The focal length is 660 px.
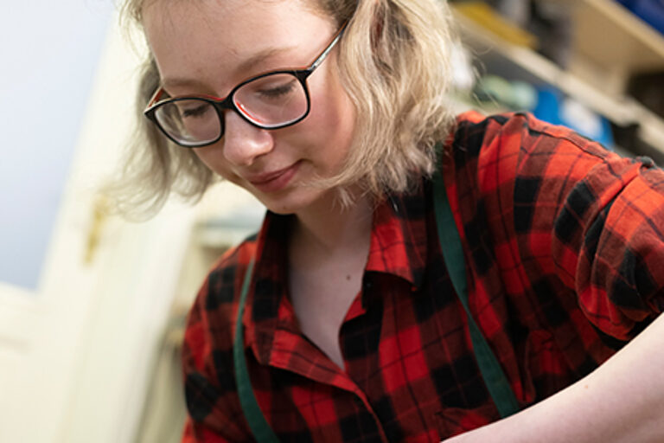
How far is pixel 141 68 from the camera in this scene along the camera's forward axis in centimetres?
92

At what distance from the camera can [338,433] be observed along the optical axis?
0.81 metres

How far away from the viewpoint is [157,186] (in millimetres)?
956

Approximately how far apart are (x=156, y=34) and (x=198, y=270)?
137cm

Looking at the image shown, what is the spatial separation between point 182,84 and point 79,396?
1.43m

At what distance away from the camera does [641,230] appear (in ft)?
1.83

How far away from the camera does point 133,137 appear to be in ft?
3.22

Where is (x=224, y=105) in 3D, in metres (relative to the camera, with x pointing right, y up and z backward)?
(-0.11, 0.12, -0.69)

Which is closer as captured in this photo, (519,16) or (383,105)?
(383,105)

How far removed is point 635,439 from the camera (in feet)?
1.67

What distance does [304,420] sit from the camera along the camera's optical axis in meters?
0.85

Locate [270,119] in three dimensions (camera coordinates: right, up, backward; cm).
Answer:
(-7, 11, -71)

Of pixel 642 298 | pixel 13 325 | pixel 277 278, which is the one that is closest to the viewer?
pixel 642 298

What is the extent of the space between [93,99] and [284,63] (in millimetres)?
1347

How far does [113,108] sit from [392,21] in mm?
1292

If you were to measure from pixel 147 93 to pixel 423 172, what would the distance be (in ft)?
1.32

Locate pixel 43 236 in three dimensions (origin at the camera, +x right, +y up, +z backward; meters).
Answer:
(-0.79, -0.04, -1.79)

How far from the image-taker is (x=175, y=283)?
193 centimetres

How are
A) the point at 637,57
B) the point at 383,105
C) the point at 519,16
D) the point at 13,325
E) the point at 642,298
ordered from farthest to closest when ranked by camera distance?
the point at 637,57, the point at 519,16, the point at 13,325, the point at 383,105, the point at 642,298

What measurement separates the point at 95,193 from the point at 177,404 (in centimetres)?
103

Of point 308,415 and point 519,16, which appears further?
point 519,16

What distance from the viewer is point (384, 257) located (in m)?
0.78

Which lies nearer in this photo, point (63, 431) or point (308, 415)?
point (308, 415)
